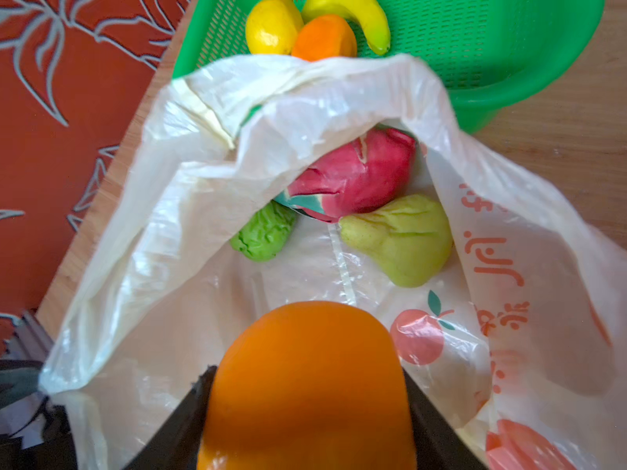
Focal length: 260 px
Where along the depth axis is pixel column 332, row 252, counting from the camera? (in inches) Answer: 11
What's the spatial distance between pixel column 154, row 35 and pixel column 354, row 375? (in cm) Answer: 72
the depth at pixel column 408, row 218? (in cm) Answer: 20
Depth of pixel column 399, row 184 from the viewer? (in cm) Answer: 22
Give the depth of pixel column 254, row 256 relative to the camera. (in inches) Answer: 11
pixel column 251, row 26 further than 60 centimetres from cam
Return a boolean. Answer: false
